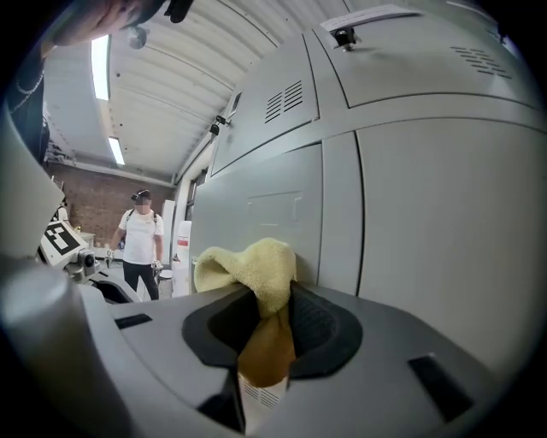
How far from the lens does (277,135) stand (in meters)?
0.148

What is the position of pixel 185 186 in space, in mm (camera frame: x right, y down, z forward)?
(-2524, -854, 3198)

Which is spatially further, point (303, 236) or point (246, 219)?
point (246, 219)

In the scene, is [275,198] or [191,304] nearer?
[191,304]

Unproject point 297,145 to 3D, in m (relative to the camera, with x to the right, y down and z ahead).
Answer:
(0.023, -0.076, 0.125)

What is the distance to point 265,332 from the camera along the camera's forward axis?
0.288 feet

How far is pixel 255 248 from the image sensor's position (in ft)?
0.344

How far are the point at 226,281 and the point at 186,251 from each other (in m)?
1.517

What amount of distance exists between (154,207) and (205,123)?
3215 mm

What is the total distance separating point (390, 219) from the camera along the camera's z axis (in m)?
0.066

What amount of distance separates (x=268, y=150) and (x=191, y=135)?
2.762 meters

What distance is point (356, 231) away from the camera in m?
0.079

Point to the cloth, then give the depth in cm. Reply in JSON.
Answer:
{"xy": [249, 269], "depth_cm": 9.2}

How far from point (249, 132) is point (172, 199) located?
4.743m

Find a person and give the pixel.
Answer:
(141, 239)

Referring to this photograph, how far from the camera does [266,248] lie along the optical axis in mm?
104

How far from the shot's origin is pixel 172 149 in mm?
2245

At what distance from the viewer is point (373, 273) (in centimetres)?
6.8

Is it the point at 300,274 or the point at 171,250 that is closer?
the point at 300,274
